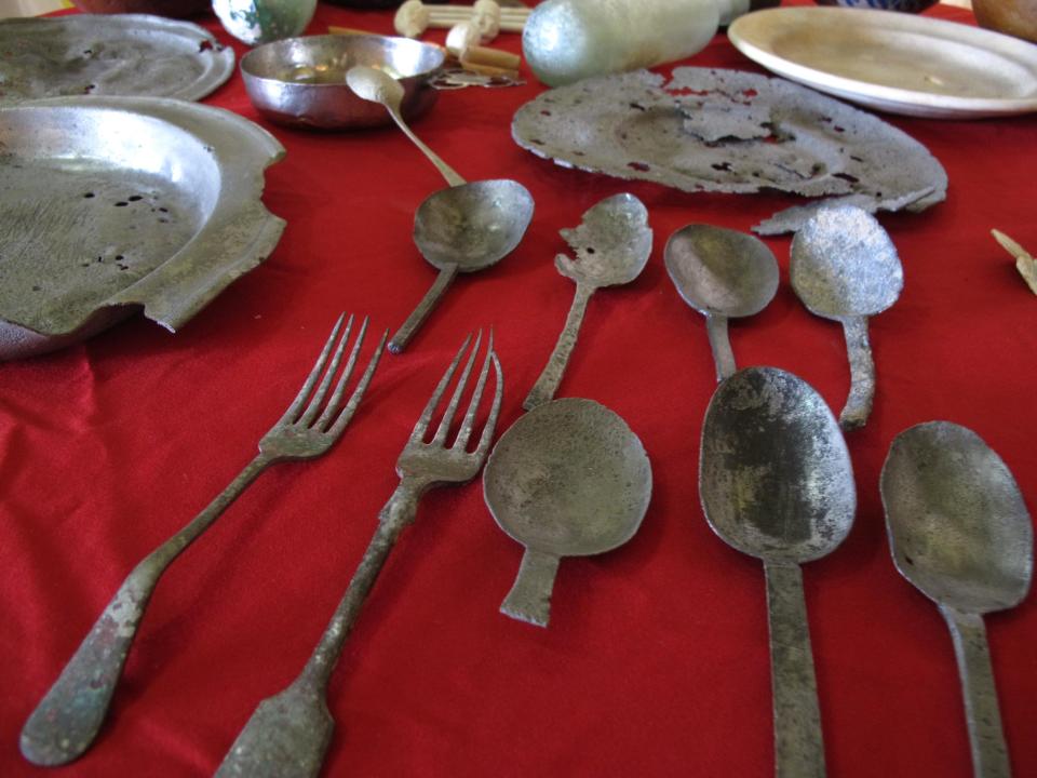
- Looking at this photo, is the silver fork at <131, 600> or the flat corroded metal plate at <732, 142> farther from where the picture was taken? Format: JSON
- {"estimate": "flat corroded metal plate"}
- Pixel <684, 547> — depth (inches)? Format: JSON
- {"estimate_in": 12.0}
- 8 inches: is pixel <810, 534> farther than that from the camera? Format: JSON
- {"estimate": true}
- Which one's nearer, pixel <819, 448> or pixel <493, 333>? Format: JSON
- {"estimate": "pixel <819, 448>"}
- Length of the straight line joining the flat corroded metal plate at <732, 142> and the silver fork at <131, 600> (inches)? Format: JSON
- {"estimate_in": 15.5}
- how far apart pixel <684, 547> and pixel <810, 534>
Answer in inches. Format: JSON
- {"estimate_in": 1.6}
